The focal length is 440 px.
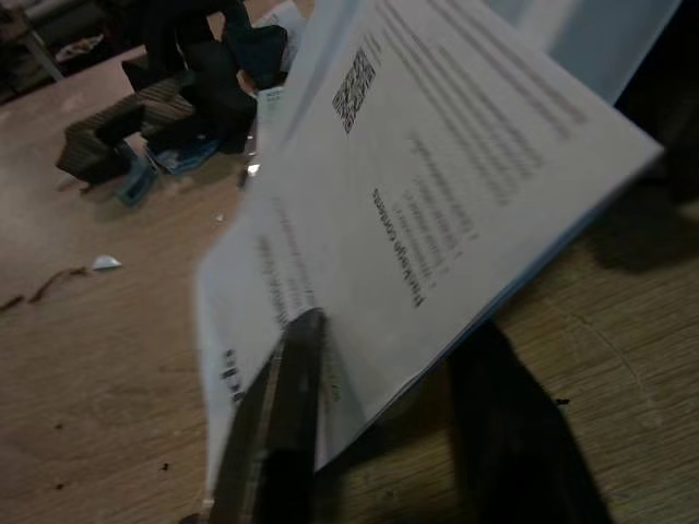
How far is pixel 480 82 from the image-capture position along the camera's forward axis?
81mm

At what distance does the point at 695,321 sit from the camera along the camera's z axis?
0.114m

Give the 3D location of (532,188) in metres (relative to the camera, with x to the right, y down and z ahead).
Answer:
(0.029, -0.011, 0.069)

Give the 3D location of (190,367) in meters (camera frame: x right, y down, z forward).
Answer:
(-0.052, 0.035, 0.149)

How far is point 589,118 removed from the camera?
0.064m

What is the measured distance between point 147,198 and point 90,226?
0.107 feet

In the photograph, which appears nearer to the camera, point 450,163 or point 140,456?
point 450,163

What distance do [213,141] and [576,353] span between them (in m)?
0.207

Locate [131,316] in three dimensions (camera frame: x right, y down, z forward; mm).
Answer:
(-84, 22, 176)

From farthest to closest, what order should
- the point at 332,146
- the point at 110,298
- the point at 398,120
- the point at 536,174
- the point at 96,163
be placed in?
the point at 96,163, the point at 110,298, the point at 332,146, the point at 398,120, the point at 536,174

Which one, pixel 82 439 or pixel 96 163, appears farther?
pixel 96 163

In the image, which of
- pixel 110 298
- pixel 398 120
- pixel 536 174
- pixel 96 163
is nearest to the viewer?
pixel 536 174

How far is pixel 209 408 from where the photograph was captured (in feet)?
0.447

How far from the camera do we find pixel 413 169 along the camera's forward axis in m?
0.093

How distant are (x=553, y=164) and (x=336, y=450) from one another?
0.078 meters

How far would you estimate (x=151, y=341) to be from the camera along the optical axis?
163 millimetres

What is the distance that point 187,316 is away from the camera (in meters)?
0.167

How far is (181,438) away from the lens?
0.133 m

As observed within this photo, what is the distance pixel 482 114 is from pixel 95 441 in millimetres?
146

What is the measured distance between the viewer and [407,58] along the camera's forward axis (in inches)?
4.01

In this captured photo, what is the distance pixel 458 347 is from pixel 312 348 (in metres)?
0.028

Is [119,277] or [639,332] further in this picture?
[119,277]

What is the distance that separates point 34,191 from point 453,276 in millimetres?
294
